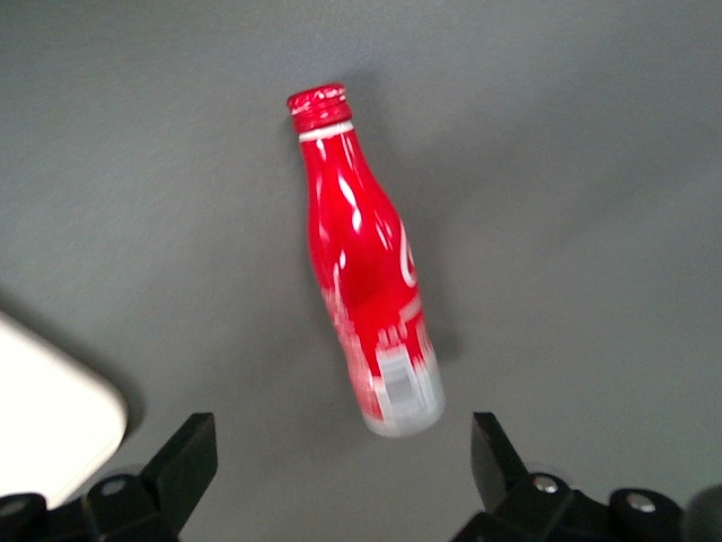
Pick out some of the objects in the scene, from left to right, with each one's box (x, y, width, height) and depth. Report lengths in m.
1. white plastic object: [0, 313, 126, 195], 0.262 m
2. red bottle: [288, 84, 156, 352], 0.207 m

